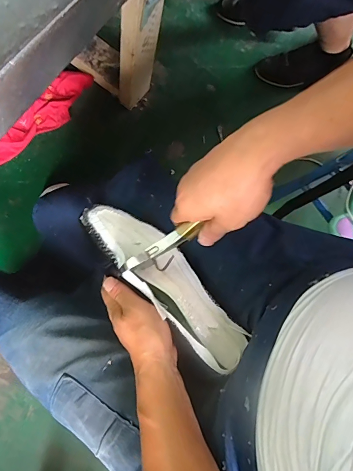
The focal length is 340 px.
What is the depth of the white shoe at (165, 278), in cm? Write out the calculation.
Edge pixels: (96, 205), (238, 363)
True size across the line of sight ≈ 26.5 cm
Size in the image = √((238 − 96)² + (363 − 205)²) = 212 px
Distance from the camera = focal length × true size ÷ size in the image = 340 × 26.5 ÷ 212 = 42.5 cm
